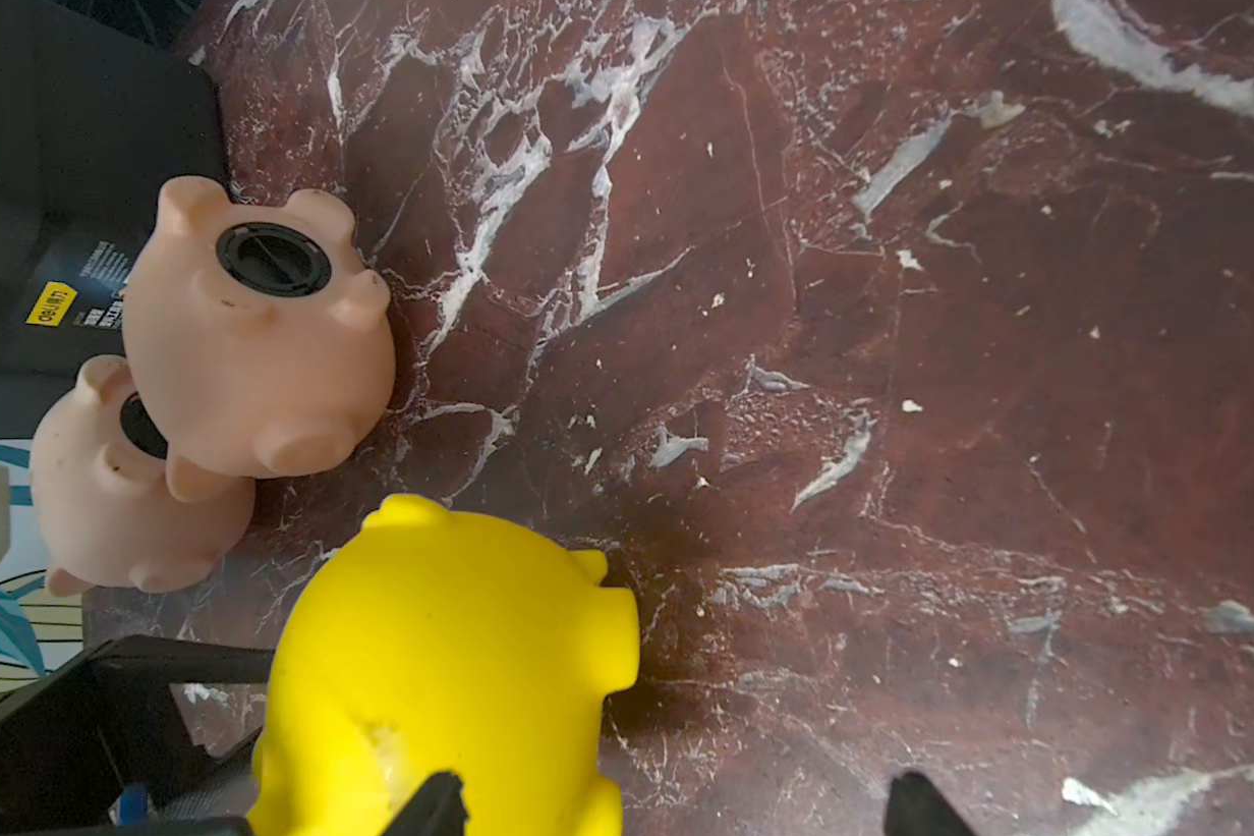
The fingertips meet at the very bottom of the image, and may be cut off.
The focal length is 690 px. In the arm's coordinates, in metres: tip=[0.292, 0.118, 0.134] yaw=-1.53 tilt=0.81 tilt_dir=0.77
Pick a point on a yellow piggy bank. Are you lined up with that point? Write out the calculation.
Yellow piggy bank: at (458, 644)
Where the gripper would land if lowered vertically: (923, 649)
Offset right in the picture ≈ -0.093 m
Offset up in the picture ≈ 0.004 m
Picture right, in the arm's axes = (cos(yaw), sin(yaw)) = (cos(-1.53), sin(-1.53)) = (0.041, -0.999)
Picture up, in the arm's axes = (-sin(yaw), cos(yaw)) = (0.999, 0.041)
Move = offset right · picture right + offset up · picture up = -0.093 · (0.041, -0.999) + 0.004 · (0.999, 0.041) = (0.000, 0.093) m
Goal = tip + move = (0.292, 0.118) + (0.000, 0.093) = (0.292, 0.211) m
Distance to move = √(0.000² + 0.093²) = 0.093 m
Lined up (within 0.02 m)? 0.093 ≥ 0.02, so no
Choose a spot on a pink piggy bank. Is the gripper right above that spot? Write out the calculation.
Pink piggy bank: at (119, 534)
Where the gripper would land if lowered vertically: (923, 649)
Offset right in the picture ≈ -0.382 m
Offset up in the picture ≈ 0.019 m
Picture right, in the arm's axes = (cos(yaw), sin(yaw)) = (cos(-1.53), sin(-1.53)) = (0.041, -0.999)
Picture up, in the arm's axes = (-sin(yaw), cos(yaw)) = (0.999, 0.041)
Move = offset right · picture right + offset up · picture up = -0.382 · (0.041, -0.999) + 0.019 · (0.999, 0.041) = (0.003, 0.382) m
Goal = tip + move = (0.292, 0.118) + (0.003, 0.382) = (0.295, 0.500) m
Distance to move = √(0.003² + 0.382²) = 0.382 m
Lined up (within 0.02 m)? 0.382 ≥ 0.02, so no
